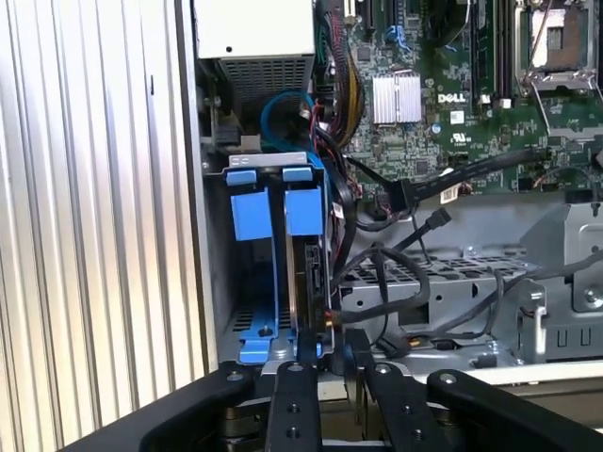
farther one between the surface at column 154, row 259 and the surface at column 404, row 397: surface at column 154, row 259
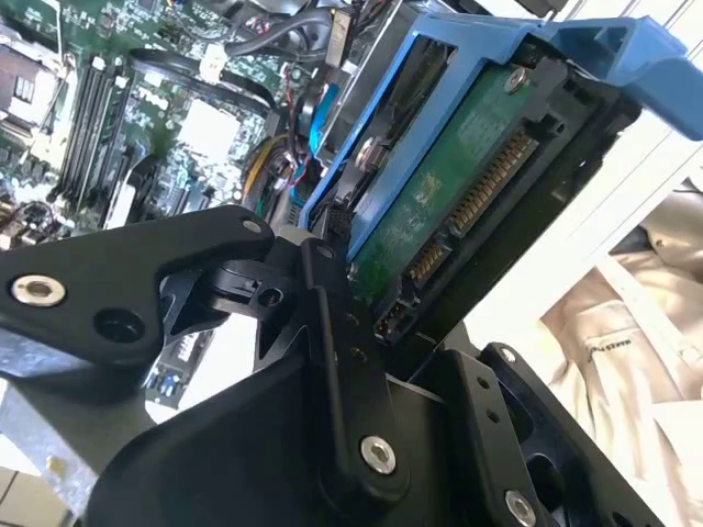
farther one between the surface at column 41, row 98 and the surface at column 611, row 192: surface at column 611, row 192
